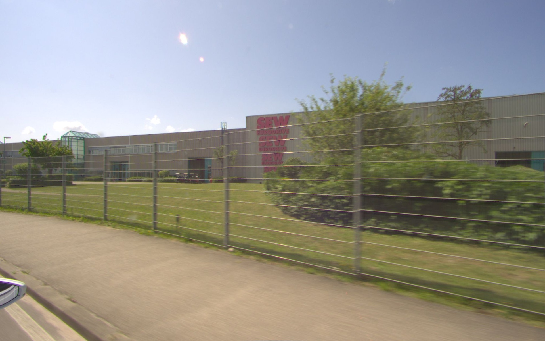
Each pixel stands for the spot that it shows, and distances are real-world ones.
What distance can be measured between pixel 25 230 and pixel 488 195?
10.4 metres

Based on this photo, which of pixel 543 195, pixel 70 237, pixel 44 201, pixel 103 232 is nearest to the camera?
pixel 543 195

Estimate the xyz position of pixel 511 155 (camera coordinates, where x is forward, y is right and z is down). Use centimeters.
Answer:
(4461, 3822, -312)

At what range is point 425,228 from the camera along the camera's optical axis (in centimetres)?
495

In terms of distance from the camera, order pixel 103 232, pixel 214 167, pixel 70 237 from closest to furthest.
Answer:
pixel 70 237 → pixel 103 232 → pixel 214 167

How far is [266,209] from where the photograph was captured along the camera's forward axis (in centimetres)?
827

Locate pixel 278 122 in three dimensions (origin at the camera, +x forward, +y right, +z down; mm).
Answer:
(50405, 1002, -9229)

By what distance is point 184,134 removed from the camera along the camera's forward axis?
58.3 m

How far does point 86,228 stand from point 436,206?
8.59 m

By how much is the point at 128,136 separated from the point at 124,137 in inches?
53.3

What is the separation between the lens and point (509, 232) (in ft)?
14.5

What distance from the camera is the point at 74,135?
67.4 m

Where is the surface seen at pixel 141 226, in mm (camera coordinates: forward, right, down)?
(6985, -3285, 1223)

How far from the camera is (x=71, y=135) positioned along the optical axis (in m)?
67.3

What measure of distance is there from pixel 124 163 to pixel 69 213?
3754 millimetres

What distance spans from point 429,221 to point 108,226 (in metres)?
7.85

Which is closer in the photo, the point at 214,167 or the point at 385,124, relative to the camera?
the point at 385,124

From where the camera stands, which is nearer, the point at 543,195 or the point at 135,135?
the point at 543,195

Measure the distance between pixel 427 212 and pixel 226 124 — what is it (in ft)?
171

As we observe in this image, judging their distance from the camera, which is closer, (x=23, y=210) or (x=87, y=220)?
(x=87, y=220)

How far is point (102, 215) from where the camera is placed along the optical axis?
8983 millimetres

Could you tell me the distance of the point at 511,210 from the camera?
4453 millimetres

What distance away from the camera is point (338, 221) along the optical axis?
6091 mm
